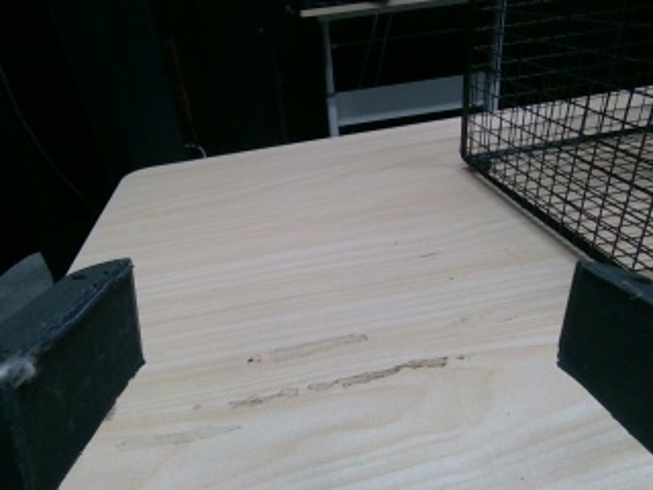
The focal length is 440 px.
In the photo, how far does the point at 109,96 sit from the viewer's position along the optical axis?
1.215 metres

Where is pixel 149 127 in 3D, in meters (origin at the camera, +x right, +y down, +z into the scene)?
(-0.519, -0.345, 1.282)

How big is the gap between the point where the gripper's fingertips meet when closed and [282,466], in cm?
9.0

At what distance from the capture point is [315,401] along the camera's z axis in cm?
18.5

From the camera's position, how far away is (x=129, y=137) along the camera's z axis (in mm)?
1276

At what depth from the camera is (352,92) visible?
2.055m

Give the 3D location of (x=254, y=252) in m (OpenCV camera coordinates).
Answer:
(-0.049, 0.005, 0.297)

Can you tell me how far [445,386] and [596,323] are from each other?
0.386 ft

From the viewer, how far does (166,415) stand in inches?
7.33

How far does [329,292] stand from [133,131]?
1220 mm

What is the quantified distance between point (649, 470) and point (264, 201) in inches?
11.44

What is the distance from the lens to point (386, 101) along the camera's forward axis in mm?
1935

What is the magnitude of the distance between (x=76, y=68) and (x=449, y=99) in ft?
4.263

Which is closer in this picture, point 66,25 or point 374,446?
point 374,446

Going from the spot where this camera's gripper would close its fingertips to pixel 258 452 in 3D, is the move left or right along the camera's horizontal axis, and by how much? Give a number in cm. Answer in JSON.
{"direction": "left", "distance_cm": 3.1}

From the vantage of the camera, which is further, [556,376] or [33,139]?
[33,139]

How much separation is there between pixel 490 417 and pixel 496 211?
0.176 metres

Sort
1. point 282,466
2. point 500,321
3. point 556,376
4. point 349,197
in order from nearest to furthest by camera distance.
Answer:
point 282,466 < point 556,376 < point 500,321 < point 349,197

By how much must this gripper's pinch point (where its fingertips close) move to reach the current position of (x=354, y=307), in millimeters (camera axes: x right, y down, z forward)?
(9, 26, 123)

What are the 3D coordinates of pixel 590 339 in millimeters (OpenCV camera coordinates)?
(46, 17, 79)

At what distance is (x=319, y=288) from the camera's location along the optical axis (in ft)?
0.835

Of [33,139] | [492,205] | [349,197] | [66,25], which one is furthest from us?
[33,139]

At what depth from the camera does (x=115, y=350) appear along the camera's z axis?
7.7 cm

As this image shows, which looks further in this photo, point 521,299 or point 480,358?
point 521,299

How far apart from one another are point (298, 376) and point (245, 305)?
64 mm

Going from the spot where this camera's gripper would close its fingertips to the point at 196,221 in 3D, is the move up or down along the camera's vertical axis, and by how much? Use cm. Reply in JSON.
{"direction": "up", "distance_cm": 2.6}

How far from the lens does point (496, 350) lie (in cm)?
20.0
